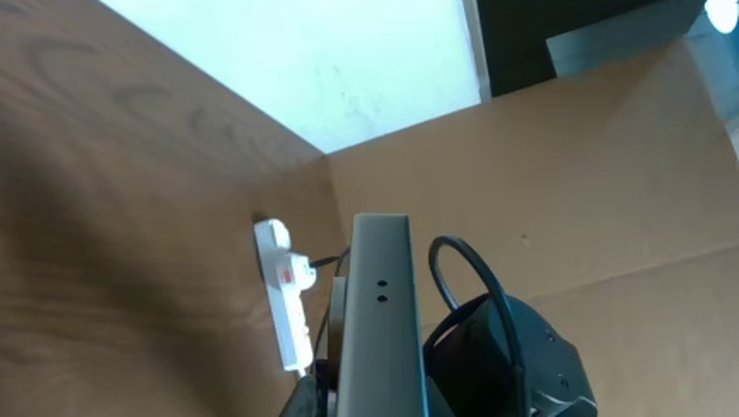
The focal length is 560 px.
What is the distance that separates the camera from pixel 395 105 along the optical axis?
3.477ft

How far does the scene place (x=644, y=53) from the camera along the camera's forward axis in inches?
41.54

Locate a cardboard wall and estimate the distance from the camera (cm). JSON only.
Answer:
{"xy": [605, 193], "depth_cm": 103.6}

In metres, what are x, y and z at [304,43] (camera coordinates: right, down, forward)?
(-0.089, -0.228, 0.769)

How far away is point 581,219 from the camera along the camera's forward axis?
104.1cm

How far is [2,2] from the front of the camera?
17.77 inches

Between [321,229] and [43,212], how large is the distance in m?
0.66

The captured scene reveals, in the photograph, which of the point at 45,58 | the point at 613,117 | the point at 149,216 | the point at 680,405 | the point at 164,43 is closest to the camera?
the point at 45,58

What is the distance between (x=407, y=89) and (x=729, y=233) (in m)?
0.63

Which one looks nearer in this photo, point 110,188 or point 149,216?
point 110,188

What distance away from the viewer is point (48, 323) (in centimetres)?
40.5

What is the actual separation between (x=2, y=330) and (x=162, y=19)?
0.40 metres

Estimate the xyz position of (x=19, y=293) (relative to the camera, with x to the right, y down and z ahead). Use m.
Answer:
(-0.243, 0.059, 0.389)

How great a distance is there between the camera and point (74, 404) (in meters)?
0.41

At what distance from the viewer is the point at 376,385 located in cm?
8.0

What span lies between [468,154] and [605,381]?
49.8cm

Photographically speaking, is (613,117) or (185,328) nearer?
(185,328)

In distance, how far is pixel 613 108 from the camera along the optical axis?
105.6 cm
